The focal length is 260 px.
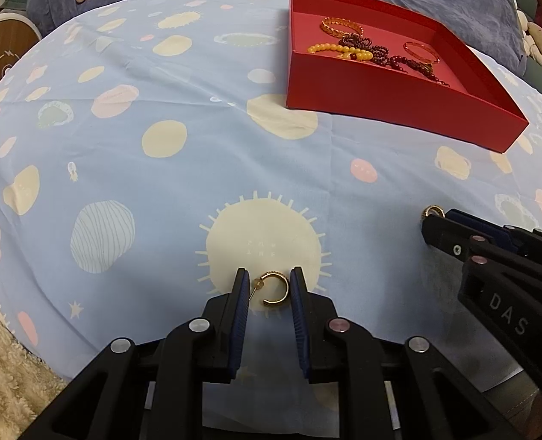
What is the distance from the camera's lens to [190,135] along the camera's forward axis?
16.7 centimetres

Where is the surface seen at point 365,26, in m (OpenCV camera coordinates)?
(0.139, -0.277, 0.286)

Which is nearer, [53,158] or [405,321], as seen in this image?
[405,321]

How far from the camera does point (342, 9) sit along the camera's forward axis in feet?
0.897

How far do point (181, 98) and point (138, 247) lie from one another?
0.406ft

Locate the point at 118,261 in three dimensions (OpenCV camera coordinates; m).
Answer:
(-0.083, 0.023, 0.126)

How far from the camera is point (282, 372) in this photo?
0.356 feet

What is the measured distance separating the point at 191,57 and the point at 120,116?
3.87 inches

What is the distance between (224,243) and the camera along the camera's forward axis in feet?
0.445

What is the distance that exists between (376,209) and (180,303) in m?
0.122

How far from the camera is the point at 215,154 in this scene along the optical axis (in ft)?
0.527

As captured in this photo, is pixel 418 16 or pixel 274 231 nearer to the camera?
pixel 274 231

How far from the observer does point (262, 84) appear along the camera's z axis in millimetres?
197

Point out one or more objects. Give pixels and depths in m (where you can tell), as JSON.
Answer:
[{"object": "gold hoop earring", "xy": [275, 288]}, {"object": "blue patterned cloth", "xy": [139, 195], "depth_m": 0.145}]

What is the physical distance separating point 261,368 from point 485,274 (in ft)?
0.338

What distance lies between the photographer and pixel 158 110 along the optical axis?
178 millimetres

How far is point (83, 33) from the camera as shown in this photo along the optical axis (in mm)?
264

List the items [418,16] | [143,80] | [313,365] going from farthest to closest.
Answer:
[418,16]
[143,80]
[313,365]
